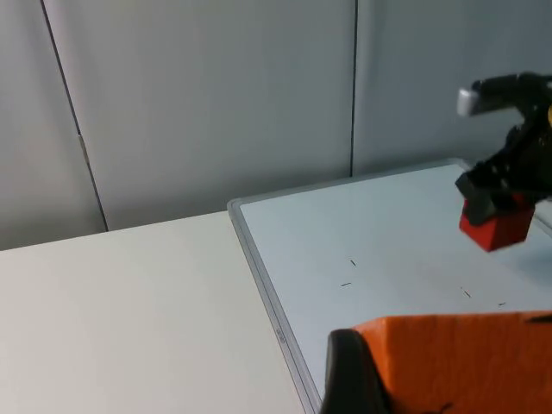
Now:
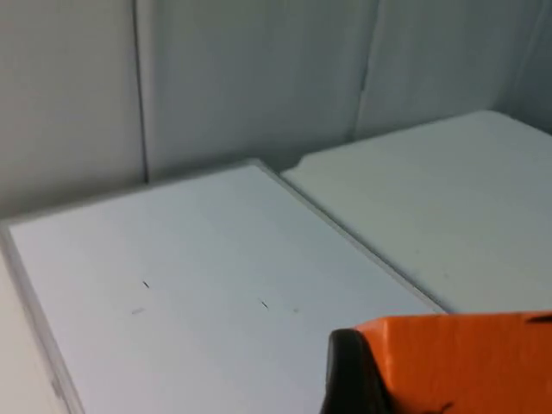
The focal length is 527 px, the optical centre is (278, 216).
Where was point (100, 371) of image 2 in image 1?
[314, 326]
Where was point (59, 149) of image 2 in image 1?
[283, 142]
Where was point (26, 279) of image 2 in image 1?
[253, 247]
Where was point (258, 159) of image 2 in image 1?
[460, 159]
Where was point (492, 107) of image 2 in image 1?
out of view
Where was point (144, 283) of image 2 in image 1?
[350, 261]
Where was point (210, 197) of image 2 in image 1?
[411, 191]
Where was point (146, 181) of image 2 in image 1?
[350, 175]
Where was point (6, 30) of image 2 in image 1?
[253, 39]
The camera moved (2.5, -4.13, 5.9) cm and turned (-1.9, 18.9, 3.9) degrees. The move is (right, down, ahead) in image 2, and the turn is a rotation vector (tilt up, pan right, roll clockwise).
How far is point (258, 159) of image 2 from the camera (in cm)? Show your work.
In image 1: (460, 159)
Lens distortion: small
Corrected for the turn = (460, 159) rotated by (1.9, -18.9, -3.9) degrees = (275, 139)
Disparity in y = 139 − 159 = -20 px
Pixels from centre = 139 − 216 = -77 px
Depth = (focal length × move down − pixels from centre × move ahead) / disparity = (527 × (-4.13) − (-77) × 5.9) / (-20) = (-2176.51 − (-454.3)) / (-20) = -1722.21 / (-20) = 86.1 cm
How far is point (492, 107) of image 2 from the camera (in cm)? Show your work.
In image 1: out of view, so can't triangulate
Depth ≈ 114.5 cm
